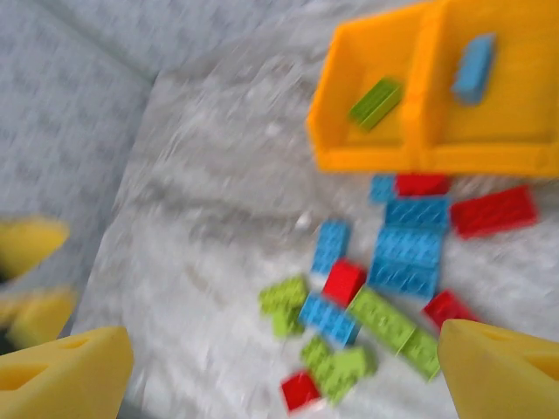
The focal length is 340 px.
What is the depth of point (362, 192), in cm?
41.2
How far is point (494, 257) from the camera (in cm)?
31.0
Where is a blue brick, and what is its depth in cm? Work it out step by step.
Pixel: (472, 67)
Edges: (464, 102), (484, 35)
Size in the image = sqrt((484 - 464)^2 + (102 - 35)^2) = 70 px
Real size ≈ 7.0 cm
Depth = focal length * real size / size in the image = 340 * 7.0 / 70 = 34.0 cm
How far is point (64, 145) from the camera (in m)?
0.749
